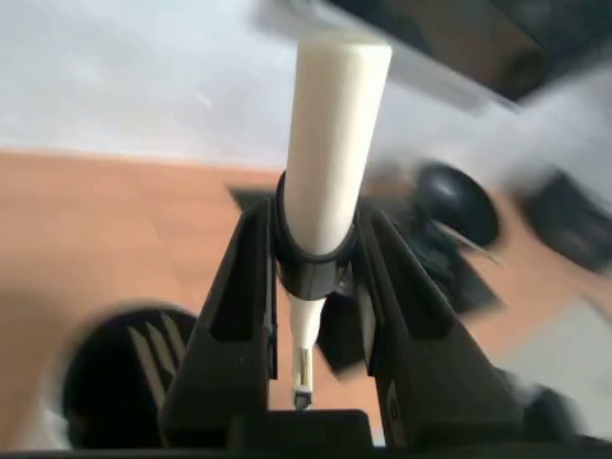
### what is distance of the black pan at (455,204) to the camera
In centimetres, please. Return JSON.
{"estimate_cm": 110.2}

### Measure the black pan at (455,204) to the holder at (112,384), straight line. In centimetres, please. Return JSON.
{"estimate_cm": 100.0}

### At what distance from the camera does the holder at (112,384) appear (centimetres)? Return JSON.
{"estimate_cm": 26.6}

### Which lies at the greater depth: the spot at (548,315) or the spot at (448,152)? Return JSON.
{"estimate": "spot at (448,152)"}

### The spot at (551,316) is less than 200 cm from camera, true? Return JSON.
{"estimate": true}

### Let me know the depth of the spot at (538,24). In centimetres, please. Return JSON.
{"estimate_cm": 81.5}

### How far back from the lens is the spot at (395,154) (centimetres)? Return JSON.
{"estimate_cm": 118.3}

